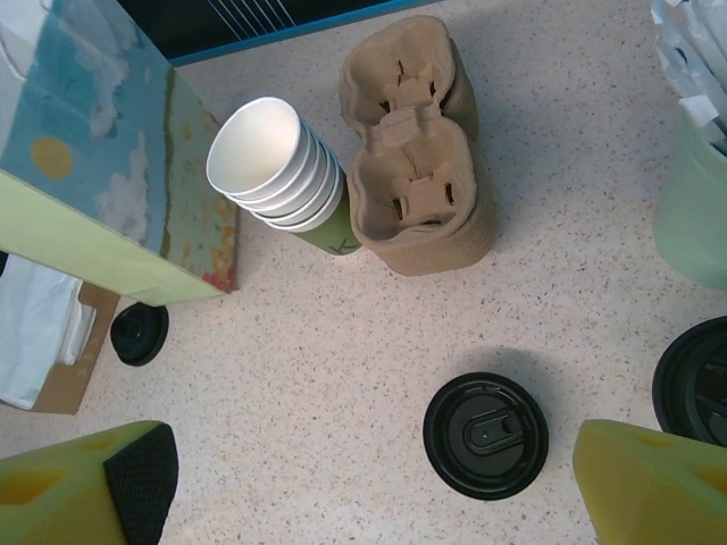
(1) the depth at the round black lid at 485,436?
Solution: Approximately 0.340 meters
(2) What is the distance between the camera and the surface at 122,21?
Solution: Approximately 0.392 meters
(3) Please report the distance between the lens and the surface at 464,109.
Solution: Approximately 0.378 meters
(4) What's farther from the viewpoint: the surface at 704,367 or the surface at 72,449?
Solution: The surface at 704,367
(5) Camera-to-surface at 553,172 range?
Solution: Approximately 0.415 meters
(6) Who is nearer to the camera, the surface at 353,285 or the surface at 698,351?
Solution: The surface at 698,351
